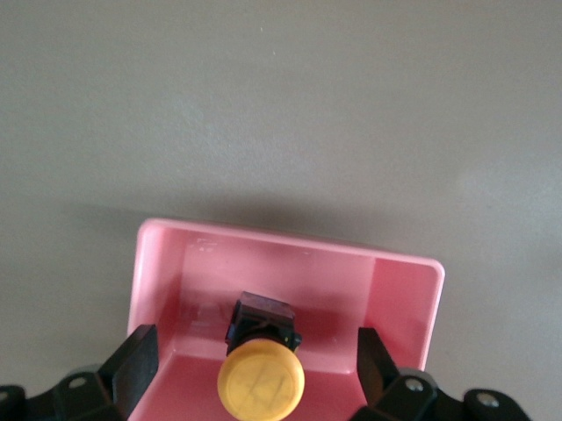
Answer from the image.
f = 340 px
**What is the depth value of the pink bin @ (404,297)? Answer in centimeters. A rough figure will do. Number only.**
19

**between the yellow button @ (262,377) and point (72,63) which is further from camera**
point (72,63)

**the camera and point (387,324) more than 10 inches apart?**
no

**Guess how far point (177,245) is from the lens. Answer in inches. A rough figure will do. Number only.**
8

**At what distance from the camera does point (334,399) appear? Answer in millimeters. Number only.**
216

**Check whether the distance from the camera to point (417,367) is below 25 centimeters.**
yes

